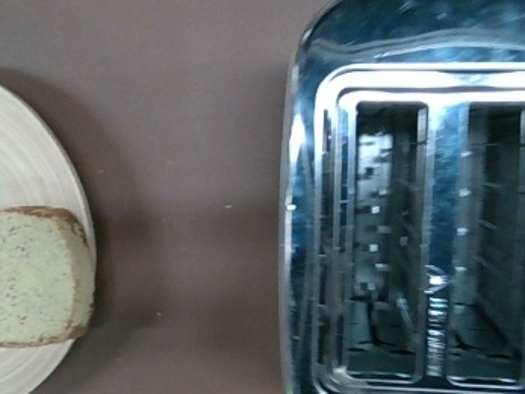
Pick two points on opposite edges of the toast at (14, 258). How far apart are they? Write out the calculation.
True size: about 11.0 cm
Endpoints: (10, 209), (24, 347)
Size in pixels = sqrt((24 - 10)^2 + (347 - 209)^2) = 139 px
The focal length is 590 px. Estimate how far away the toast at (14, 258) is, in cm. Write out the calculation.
Distance from the camera = focal length * true size / size in pixels = 590 * 11.0 / 139 = 46.7 cm
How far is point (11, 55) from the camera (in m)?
0.484
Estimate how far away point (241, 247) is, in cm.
48.1
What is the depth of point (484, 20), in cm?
26.6
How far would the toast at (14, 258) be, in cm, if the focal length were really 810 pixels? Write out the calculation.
Distance from the camera = focal length * true size / size in pixels = 810 * 11.0 / 139 = 64.1 cm
